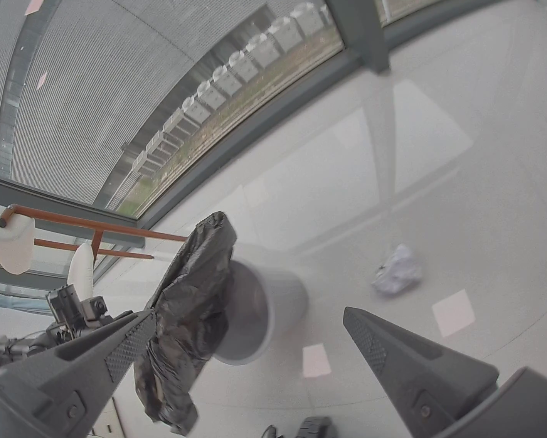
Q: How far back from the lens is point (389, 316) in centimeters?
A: 43.2
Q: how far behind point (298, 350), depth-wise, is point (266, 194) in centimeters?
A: 16.8
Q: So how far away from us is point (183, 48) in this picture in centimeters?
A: 45.5
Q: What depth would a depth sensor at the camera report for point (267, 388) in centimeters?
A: 51.9
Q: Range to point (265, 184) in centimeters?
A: 70.1
